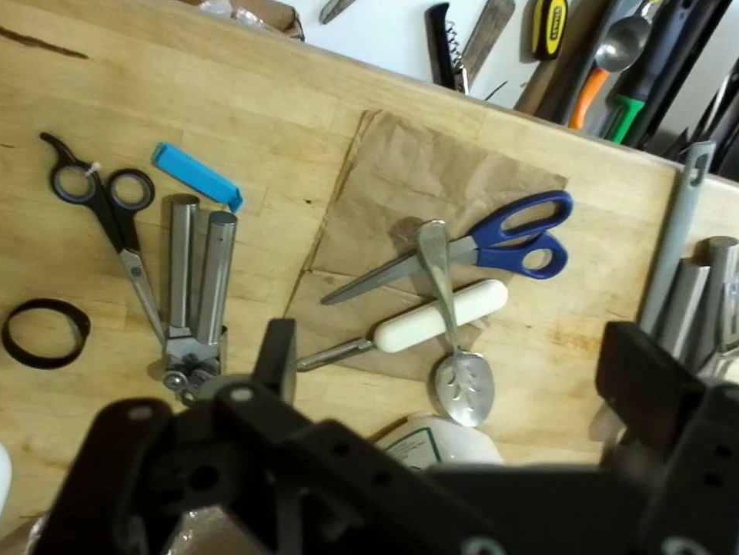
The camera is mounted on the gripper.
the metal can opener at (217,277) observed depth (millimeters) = 371
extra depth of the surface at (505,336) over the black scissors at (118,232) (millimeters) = 126
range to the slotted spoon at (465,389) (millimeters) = 502
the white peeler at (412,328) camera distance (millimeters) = 454
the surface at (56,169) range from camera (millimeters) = 342
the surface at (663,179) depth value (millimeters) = 444
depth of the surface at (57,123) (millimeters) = 333
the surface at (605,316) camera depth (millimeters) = 508
